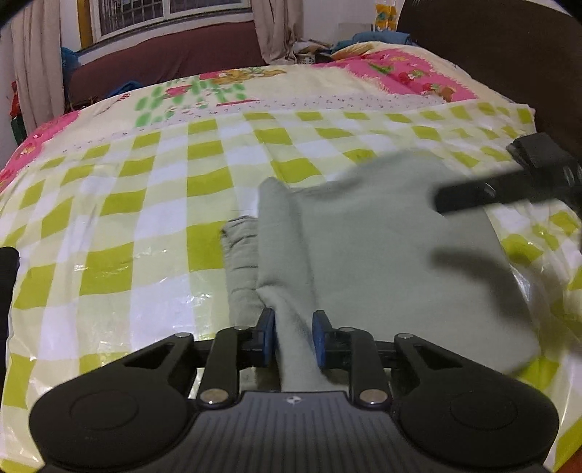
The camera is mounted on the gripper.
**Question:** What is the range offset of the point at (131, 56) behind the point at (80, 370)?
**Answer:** 1200mm.

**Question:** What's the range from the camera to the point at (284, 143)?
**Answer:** 395mm.

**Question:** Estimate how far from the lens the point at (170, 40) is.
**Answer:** 1393mm.

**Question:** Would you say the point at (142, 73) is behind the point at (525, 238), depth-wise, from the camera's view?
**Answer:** Yep.

